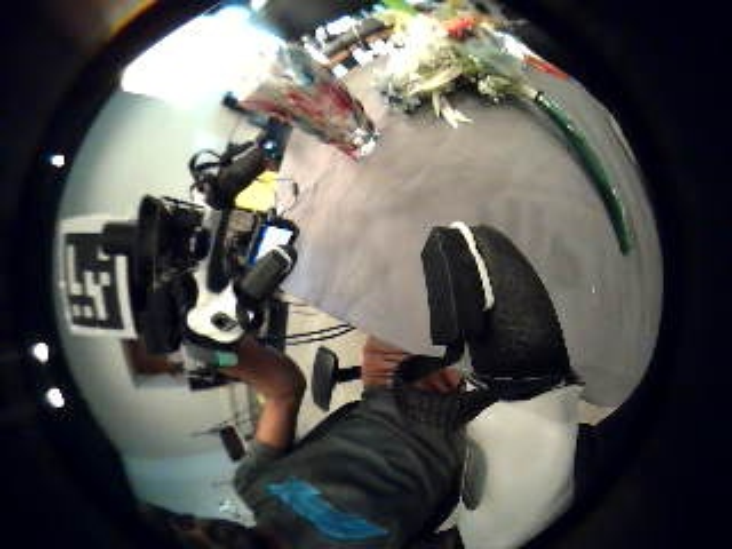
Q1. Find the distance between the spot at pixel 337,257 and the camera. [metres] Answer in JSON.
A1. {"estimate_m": 0.33}

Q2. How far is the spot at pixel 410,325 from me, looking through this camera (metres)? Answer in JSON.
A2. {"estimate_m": 0.22}

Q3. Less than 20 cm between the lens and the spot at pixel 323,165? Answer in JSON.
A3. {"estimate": false}

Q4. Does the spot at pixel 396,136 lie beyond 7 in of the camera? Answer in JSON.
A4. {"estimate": true}

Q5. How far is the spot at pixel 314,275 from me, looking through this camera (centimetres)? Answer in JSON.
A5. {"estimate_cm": 37}

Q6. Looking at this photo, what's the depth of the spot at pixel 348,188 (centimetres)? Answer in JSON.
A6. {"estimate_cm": 33}

